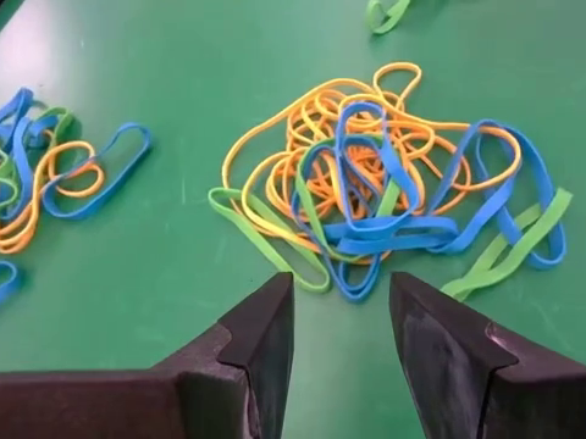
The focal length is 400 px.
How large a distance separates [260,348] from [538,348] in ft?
0.151

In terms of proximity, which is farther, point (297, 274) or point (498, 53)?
point (498, 53)

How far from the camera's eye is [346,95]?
23.4 centimetres

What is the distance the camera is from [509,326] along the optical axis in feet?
0.526

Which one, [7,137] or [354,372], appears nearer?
[354,372]

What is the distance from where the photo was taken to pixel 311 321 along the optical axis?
178mm

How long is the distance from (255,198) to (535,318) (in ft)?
0.458

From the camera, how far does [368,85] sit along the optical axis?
237 mm

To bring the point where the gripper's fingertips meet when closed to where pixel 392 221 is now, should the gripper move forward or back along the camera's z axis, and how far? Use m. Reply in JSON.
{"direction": "forward", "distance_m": 0.059}

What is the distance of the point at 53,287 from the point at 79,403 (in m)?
0.212

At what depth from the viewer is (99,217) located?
232 millimetres

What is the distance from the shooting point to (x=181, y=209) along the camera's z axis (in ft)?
0.730

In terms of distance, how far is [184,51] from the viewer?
287 millimetres

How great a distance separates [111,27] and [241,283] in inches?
10.00

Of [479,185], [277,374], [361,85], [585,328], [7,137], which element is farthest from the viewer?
[7,137]

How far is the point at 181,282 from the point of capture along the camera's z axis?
20.1 cm

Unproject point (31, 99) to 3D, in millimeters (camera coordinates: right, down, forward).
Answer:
(-186, -86, 285)

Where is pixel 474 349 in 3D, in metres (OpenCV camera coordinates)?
(0.029, 0.021, 0.063)

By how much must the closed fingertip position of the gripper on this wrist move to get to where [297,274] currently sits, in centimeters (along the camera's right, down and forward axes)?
(-1.1, 0.6, 7.7)

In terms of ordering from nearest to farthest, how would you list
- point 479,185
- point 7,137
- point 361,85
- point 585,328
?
point 585,328 < point 479,185 < point 361,85 < point 7,137

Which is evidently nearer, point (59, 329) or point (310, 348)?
point (310, 348)

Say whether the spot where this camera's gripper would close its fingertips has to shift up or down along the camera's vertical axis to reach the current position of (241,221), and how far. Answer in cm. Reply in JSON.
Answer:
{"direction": "up", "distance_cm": 1.9}

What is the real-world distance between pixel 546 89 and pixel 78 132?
28.9 cm

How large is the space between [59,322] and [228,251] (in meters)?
0.095

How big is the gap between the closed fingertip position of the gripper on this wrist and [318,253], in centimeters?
7.7

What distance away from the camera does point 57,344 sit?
0.199 m

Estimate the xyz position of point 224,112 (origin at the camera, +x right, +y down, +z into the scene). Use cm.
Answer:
(-4.3, -6.7, 25.1)
